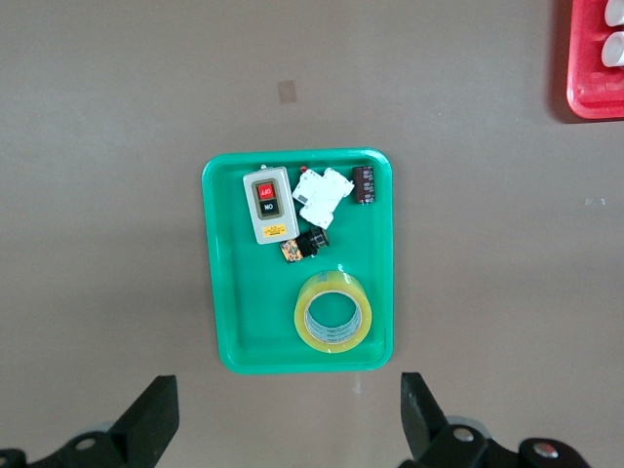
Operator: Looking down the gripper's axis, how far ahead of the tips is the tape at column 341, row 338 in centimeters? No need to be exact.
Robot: Approx. 38 centimetres
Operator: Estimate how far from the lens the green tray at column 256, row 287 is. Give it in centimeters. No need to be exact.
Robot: Approx. 58 centimetres
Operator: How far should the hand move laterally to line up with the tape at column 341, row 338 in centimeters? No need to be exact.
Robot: 5 centimetres to the right
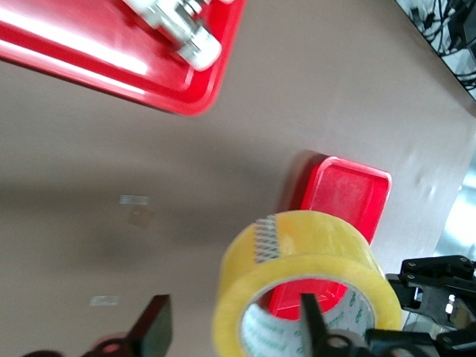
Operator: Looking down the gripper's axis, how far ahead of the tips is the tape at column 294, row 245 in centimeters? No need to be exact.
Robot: Approx. 8 centimetres
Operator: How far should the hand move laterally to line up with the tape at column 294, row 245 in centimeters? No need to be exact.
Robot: 4 centimetres to the right
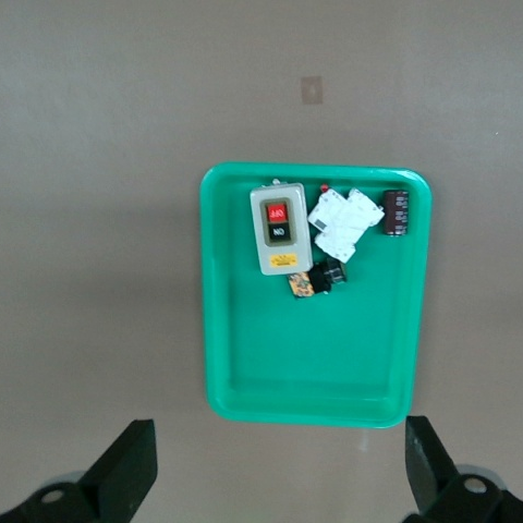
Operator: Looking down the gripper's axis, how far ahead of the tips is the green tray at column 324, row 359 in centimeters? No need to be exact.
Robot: Approx. 39 centimetres
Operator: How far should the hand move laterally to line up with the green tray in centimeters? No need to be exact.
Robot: 3 centimetres to the right
